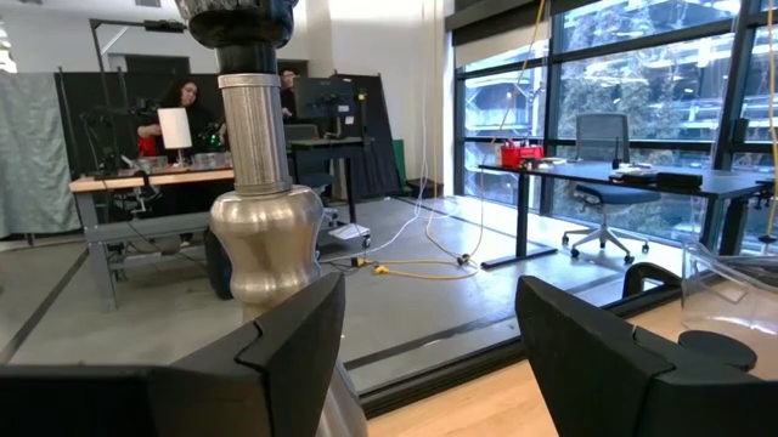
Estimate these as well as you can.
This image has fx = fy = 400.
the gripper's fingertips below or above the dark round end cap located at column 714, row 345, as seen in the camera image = above
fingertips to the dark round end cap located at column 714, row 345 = 0.310 m
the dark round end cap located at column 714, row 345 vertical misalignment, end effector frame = down by 0.134 m
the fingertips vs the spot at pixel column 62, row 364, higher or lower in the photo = higher
